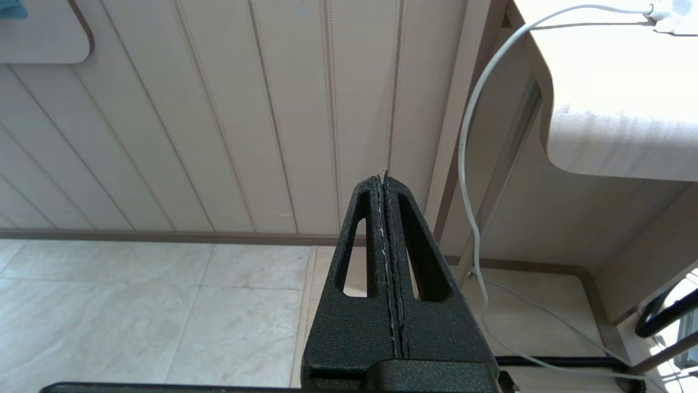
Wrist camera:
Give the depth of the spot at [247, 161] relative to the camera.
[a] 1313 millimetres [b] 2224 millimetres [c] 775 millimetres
[c]

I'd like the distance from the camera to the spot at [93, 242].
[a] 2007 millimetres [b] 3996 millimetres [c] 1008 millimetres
[c]

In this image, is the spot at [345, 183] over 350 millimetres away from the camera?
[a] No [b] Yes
[b]

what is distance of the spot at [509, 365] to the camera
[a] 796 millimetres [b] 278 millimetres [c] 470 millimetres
[a]

